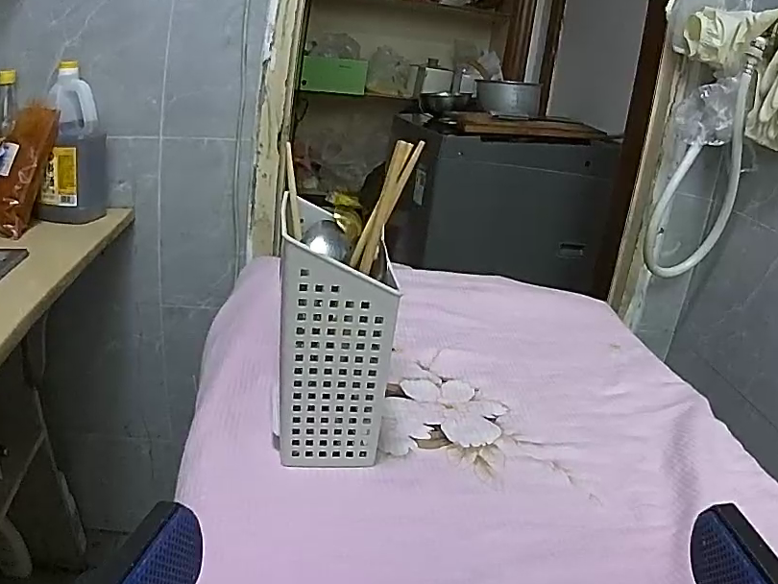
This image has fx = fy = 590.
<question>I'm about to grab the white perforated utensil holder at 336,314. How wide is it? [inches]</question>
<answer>2.8 inches</answer>
